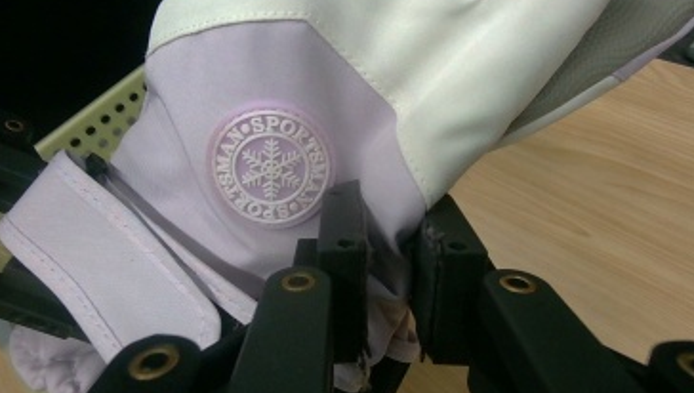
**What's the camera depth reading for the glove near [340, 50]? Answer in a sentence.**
In camera coordinates, the glove near [340, 50] has a depth of 84 mm.

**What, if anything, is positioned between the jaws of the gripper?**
A lilac and white glove

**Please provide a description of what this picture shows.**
The picture shows a black gripper at a lilac and white sports glove bearing a round snowflake emblem, with a light wood-grain surface to the right.

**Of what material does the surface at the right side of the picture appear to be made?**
The surface appears to be made of wood or a wood-effect laminate.

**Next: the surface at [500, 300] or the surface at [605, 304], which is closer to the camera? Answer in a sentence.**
Depth-wise, of the surface at [500, 300] and the surface at [605, 304], the nearer is the surface at [500, 300].

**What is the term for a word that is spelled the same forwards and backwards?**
A palindrome

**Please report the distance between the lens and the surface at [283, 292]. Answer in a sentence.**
By my estimate, the surface at [283, 292] is 67 mm from the camera.

